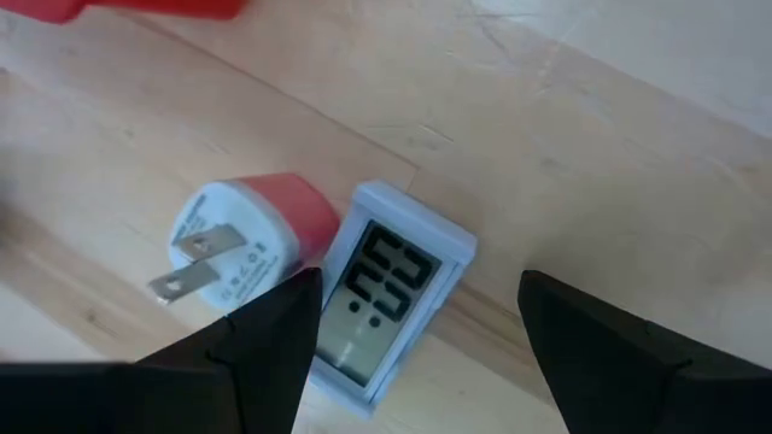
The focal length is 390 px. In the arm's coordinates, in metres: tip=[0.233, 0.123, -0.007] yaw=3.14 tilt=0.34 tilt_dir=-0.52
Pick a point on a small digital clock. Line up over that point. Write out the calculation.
Small digital clock: at (385, 306)
Going straight down, the gripper lands at: (423, 285)
Gap right in the image ~ -0.010 m
Gap up in the image ~ -0.006 m
Image right, in the arm's axes = (cos(yaw), sin(yaw)) = (cos(3.14), sin(3.14)) = (-1.000, 0.002)
Image up, in the arm's axes = (-sin(yaw), cos(yaw)) = (-0.002, -1.000)
Move = gap right * image right + gap up * image up = -0.010 * (-1.000, 0.002) + (-0.006) * (-0.002, -1.000) = (0.010, 0.006) m
Target = tip + move = (0.233, 0.123) + (0.010, 0.006) = (0.243, 0.129) m
Distance to move = sqrt(0.010**2 + 0.006**2) = 0.012 m
Already lined up (within 0.02 m)? 0.012 < 0.02, so yes
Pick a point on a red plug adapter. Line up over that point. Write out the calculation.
Red plug adapter: at (241, 241)
Going straight down, the gripper lands at: (423, 285)
Gap right in the image ~ -0.037 m
Gap up in the image ~ 0.016 m
Image right, in the arm's axes = (cos(yaw), sin(yaw)) = (cos(3.14), sin(3.14)) = (-1.000, 0.002)
Image up, in the arm's axes = (-sin(yaw), cos(yaw)) = (-0.002, -1.000)
Move = gap right * image right + gap up * image up = -0.037 * (-1.000, 0.002) + 0.016 * (-0.002, -1.000) = (0.037, -0.016) m
Target = tip + move = (0.233, 0.123) + (0.037, -0.016) = (0.270, 0.107) m
Distance to move = sqrt(0.037**2 + (-0.016)**2) = 0.040 m
Already lined up (within 0.02 m)? 0.040 >= 0.02, so no
